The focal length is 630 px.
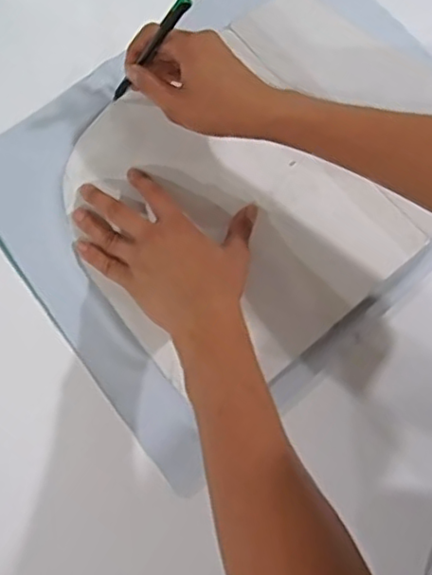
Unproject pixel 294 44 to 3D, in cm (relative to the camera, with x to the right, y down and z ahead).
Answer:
(8.0, -24.4, 60.9)

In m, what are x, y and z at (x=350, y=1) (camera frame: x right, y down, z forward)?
(0.139, -0.293, 0.614)

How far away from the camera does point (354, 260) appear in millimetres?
571

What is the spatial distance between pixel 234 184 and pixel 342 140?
0.14 m

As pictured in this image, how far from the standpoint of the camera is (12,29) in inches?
24.00

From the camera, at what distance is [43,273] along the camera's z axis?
0.56 meters

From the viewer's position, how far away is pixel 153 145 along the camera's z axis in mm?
575

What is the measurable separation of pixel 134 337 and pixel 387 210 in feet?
0.83

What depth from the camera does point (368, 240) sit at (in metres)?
0.57

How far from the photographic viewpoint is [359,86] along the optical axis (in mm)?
606

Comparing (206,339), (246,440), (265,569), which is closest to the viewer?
(265,569)

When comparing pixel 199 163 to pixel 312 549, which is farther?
pixel 199 163

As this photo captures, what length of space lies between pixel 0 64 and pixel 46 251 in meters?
0.22

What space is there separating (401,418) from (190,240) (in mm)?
232

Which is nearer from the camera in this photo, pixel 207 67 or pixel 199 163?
pixel 207 67

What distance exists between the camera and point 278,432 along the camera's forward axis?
40.6 centimetres

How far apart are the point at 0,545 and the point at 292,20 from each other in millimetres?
538

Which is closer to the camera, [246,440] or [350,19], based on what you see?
[246,440]

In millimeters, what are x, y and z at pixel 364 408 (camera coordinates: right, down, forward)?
(123, 97, 563)

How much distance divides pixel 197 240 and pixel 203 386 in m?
0.13

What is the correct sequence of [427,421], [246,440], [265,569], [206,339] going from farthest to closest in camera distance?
[427,421] → [206,339] → [246,440] → [265,569]

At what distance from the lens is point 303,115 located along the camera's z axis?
1.517 ft

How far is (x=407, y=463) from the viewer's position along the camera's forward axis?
561mm
